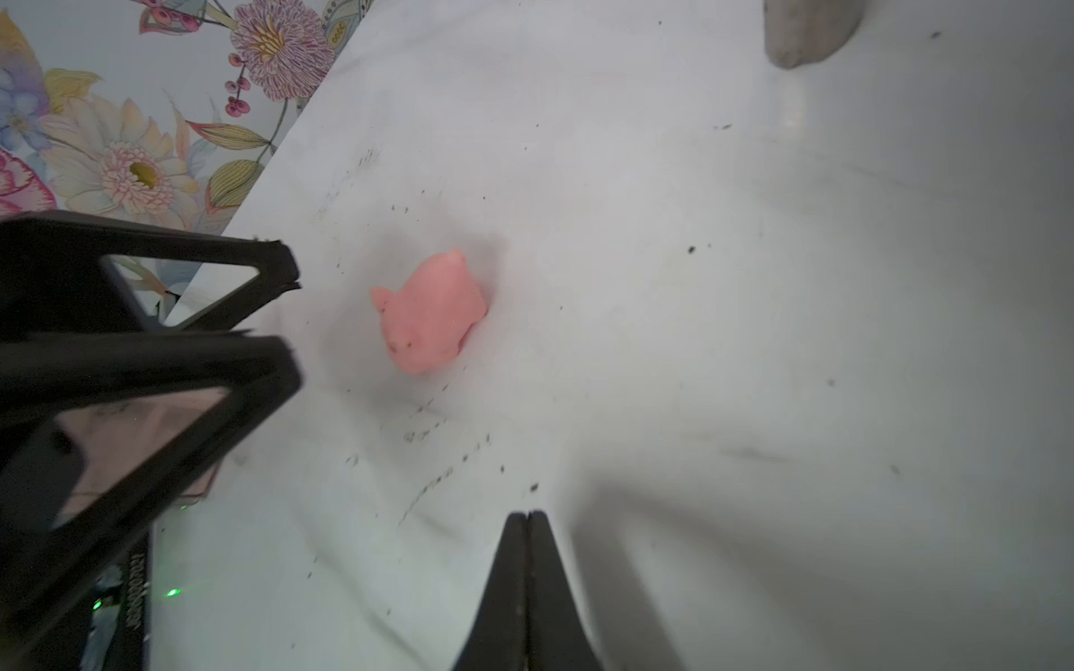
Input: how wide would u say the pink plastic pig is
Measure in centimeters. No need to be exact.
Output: 4 centimeters
